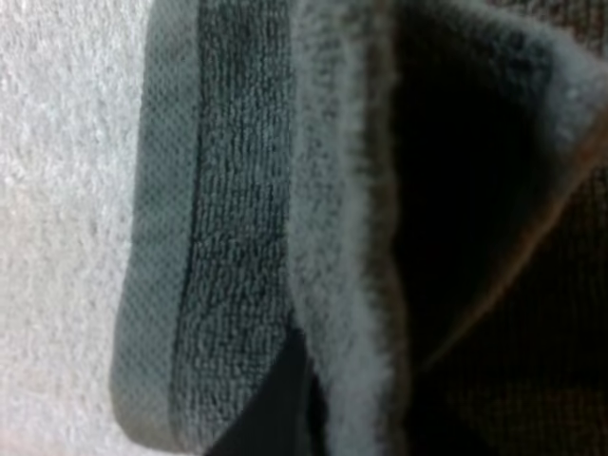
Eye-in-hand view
Is the spot at pixel (11, 277) less than 80mm away from where the picture was taken?
A: No B: Yes
Answer: A: No
What is the distance between the camera and the spot at pixel (28, 413)?
A: 340mm B: 213mm C: 133mm D: 544mm
Answer: B: 213mm
camera to the spot at pixel (12, 95) distance pls
A: 802mm B: 389mm C: 189mm
Answer: C: 189mm
What is the distance between the camera and the spot at pixel (11, 97)?
A: 119mm B: 190mm
Answer: B: 190mm
Distance of the spot at pixel (22, 288) from the lens?
A: 196mm B: 94mm
Answer: A: 196mm
Taking depth into account, what's the distance between the spot at pixel (28, 413) and the spot at pixel (18, 91)?
A: 63mm B: 115mm
Answer: B: 115mm
